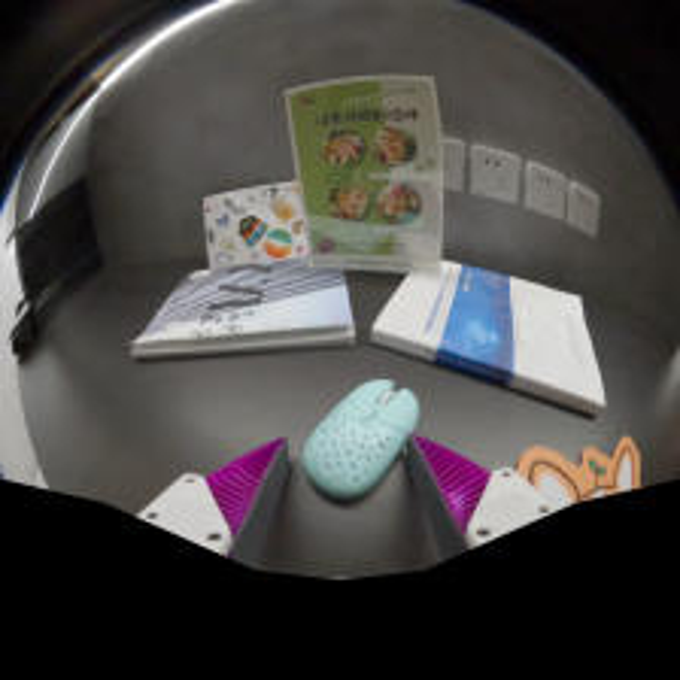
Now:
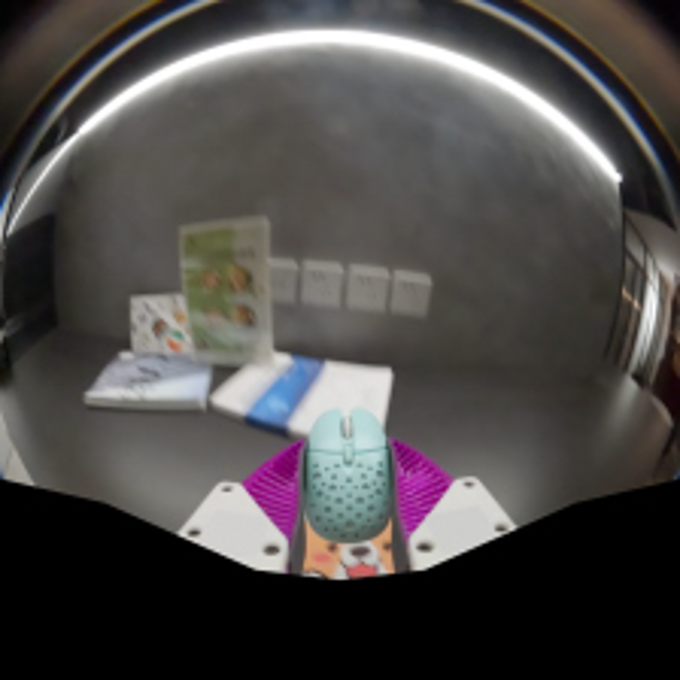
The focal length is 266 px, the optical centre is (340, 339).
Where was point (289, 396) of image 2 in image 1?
[494, 322]
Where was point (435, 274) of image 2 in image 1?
[603, 192]
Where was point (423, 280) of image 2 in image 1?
[593, 195]
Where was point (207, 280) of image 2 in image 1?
[339, 150]
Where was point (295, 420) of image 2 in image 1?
[517, 359]
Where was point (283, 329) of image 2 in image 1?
[444, 227]
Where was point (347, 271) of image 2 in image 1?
[524, 163]
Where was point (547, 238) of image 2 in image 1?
out of view
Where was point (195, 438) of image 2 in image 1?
hidden
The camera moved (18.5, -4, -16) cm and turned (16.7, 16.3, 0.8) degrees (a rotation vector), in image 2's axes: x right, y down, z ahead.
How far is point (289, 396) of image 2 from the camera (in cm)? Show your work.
In image 1: (494, 322)
Lens distortion: too large to triangulate
Depth by eye ≈ 47.0 cm
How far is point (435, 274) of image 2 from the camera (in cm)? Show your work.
In image 1: (603, 192)
Lens distortion: too large to triangulate
Depth by eye ≈ 58.2 cm
